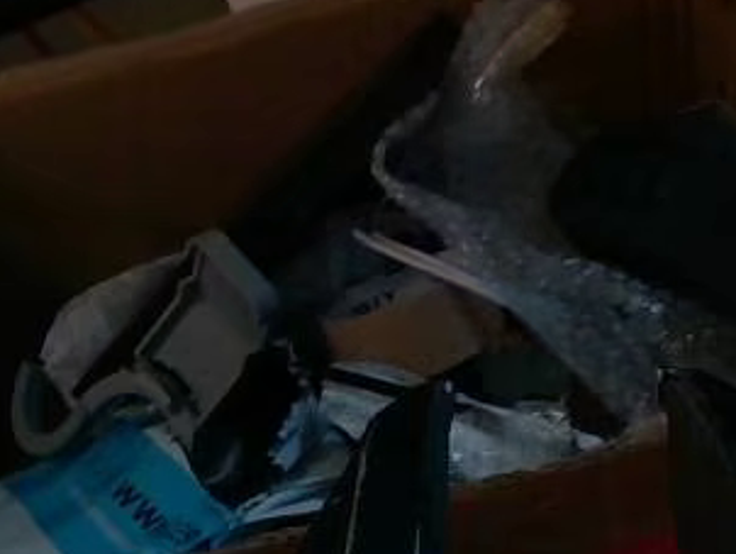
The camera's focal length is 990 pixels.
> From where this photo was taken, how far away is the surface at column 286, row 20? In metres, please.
0.480
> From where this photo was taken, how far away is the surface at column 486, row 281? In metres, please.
0.393
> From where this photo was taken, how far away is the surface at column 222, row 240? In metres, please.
0.428
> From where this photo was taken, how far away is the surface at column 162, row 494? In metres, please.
0.401
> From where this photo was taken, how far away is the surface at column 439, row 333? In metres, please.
0.396
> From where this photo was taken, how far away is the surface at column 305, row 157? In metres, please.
0.458
